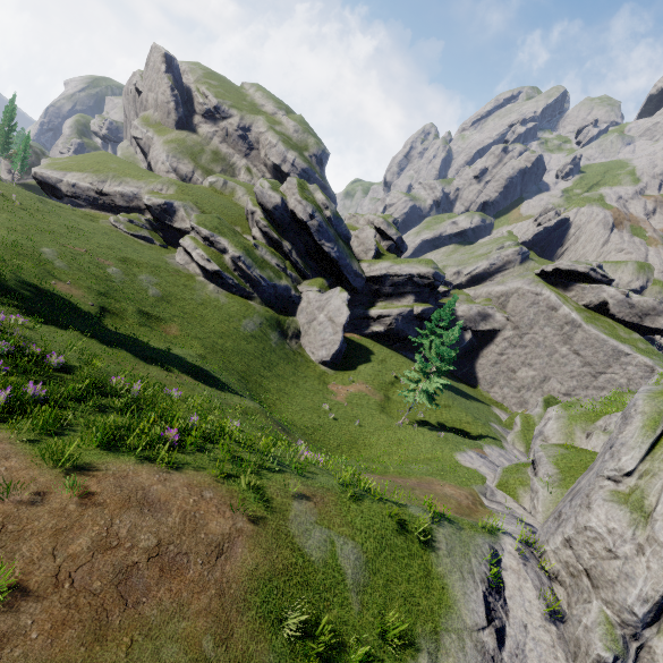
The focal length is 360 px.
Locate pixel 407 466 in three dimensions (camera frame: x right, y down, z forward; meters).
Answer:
(5.26, 9.31, 25.18)

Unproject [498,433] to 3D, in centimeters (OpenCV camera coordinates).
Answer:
(1797, 1096, 3912)

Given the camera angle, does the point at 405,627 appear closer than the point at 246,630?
No

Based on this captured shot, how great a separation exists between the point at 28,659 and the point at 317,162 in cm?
7428

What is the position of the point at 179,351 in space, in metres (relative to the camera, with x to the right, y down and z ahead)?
(-10.99, 1.45, 26.36)

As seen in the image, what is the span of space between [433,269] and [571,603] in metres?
41.5

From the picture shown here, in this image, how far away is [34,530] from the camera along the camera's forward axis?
6.75 m

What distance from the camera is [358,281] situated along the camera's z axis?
48.9m

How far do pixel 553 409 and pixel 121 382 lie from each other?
2884 centimetres

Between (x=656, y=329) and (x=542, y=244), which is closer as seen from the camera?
(x=656, y=329)

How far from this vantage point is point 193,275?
3939cm

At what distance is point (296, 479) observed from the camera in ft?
38.9

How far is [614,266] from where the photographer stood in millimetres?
61529

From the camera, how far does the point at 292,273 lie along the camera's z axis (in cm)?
4633

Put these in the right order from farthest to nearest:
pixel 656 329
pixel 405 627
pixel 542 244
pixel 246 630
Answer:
pixel 542 244 > pixel 656 329 > pixel 405 627 > pixel 246 630

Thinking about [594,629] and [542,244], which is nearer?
[594,629]

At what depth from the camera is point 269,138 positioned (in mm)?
64305

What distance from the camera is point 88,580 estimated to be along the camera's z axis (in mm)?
6481

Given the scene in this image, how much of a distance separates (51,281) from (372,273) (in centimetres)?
3541

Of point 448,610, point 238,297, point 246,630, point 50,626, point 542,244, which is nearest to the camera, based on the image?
point 50,626

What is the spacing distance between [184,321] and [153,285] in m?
5.27

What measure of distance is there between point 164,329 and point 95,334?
8.47m

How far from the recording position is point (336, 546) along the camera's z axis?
9874 millimetres
